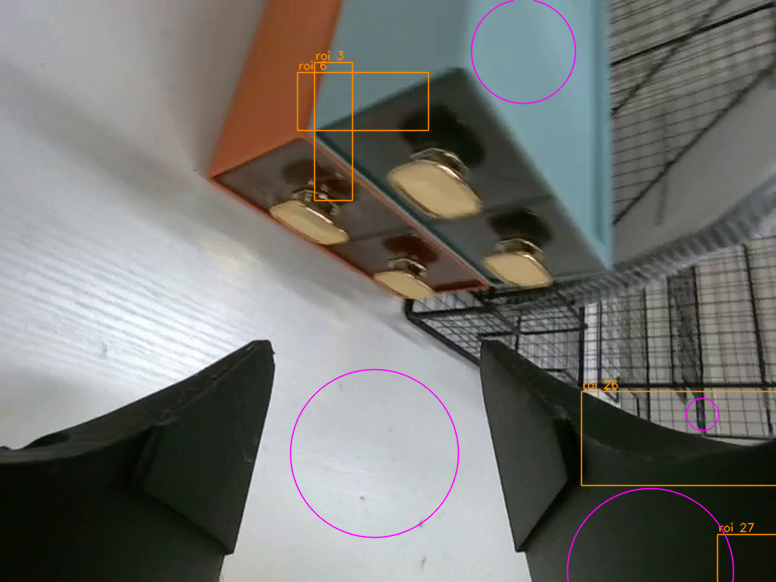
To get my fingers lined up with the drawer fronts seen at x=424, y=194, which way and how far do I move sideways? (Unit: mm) 19 mm right.
